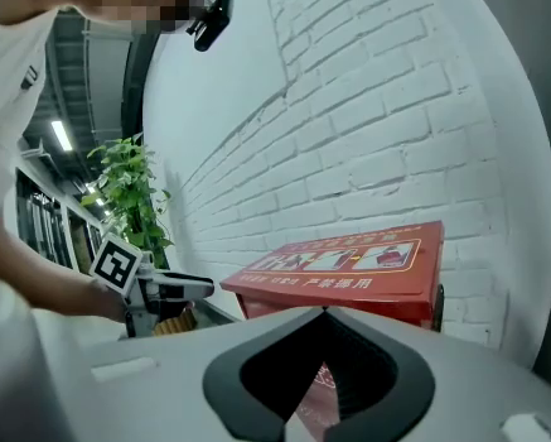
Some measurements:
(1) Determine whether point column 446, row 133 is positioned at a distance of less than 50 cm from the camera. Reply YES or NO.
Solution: YES
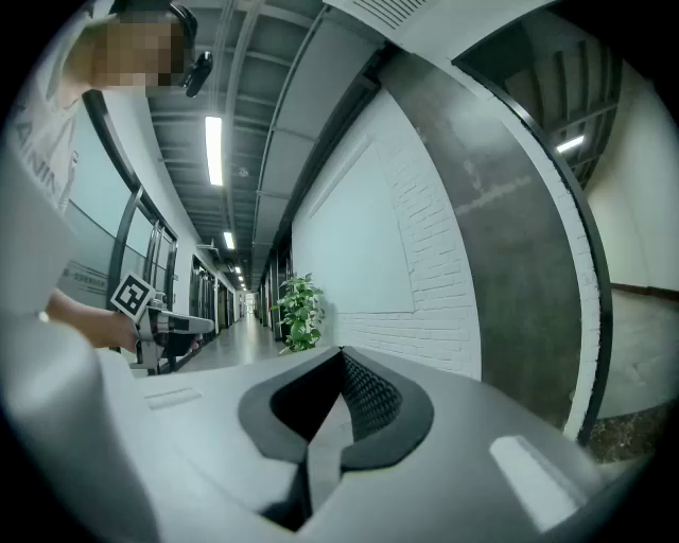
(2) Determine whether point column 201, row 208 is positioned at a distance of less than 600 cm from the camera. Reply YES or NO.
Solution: YES
